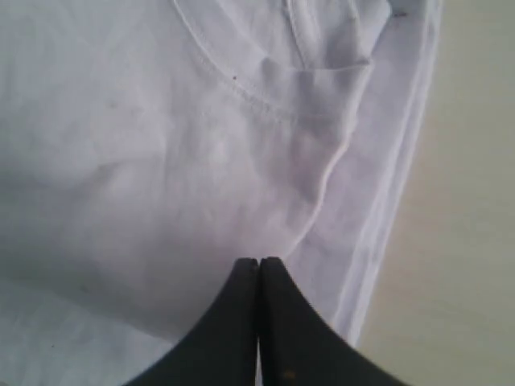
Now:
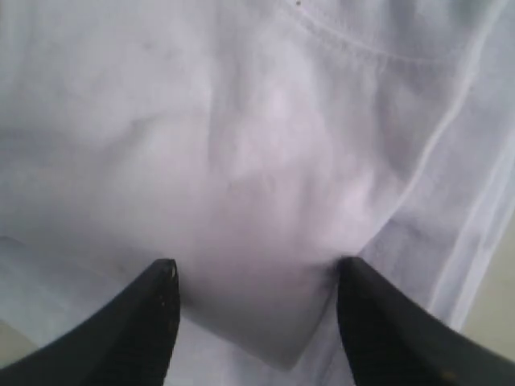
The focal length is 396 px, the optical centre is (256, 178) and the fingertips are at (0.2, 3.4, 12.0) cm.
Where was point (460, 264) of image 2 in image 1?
[357, 275]
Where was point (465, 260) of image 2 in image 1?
[360, 273]
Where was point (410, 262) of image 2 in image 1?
[323, 275]
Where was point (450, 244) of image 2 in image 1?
[348, 258]
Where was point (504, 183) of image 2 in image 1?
[382, 212]
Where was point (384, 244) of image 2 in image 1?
[302, 262]
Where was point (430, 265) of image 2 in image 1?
[336, 277]
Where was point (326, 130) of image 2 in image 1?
[255, 170]
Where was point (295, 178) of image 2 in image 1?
[231, 208]
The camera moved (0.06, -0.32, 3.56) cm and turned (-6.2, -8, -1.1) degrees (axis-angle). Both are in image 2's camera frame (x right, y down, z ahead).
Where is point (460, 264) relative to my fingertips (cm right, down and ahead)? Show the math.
Match in image 1: (357, 275)
Lens distortion: small
With the camera's turn undone = (357, 275) rotated by (6.2, 8, 1.1) degrees = (414, 236)
Parallax in x = 414 - 460 = -46 px
Pixels from centre = 414 - 256 = 158 px
Depth = (focal length * move right - pixels from centre * move ahead) / parallax = (396 * 0.06 - 158 * 3.56) / (-46) = (23.76 - 562.48) / (-46) = -538.72 / (-46) = 11.7 cm
Right of the camera = (x - centre x) * depth / focal length = (460 - 256) * 11.7 / 396 = 6.0 cm
Down from the camera = (y - centre y) * depth / focal length = (264 - 178) * 11.7 / 396 = 2.5 cm
Offset = (right, down, depth) - fingertips = (6.0, 2.5, 11.7) - (0.2, 3.4, 12.0) = (5.8, -0.9, -0.3) cm
If I closed now, would that point be between the fingertips? no
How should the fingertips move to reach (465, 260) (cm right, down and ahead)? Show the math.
Match in image 1: (360, 273)
Lens distortion: small
With the camera's turn undone = (360, 273) rotated by (6.2, 8, 1.1) degrees = (417, 235)
Parallax in x = 417 - 465 = -48 px
Pixels from centre = 417 - 256 = 161 px
Depth = (focal length * move right - pixels from centre * move ahead) / parallax = (396 * 0.06 - 161 * 3.56) / (-48) = (23.76 - 573.16) / (-48) = -549.4 / (-48) = 11.4 cm
Right of the camera = (x - centre x) * depth / focal length = (465 - 256) * 11.4 / 396 = 6.0 cm
Down from the camera = (y - centre y) * depth / focal length = (260 - 178) * 11.4 / 396 = 2.4 cm
Offset = (right, down, depth) - fingertips = (6.0, 2.4, 11.4) - (0.2, 3.4, 12.0) = (5.8, -1.0, -0.6) cm
If I closed now, would that point be between the fingertips? no
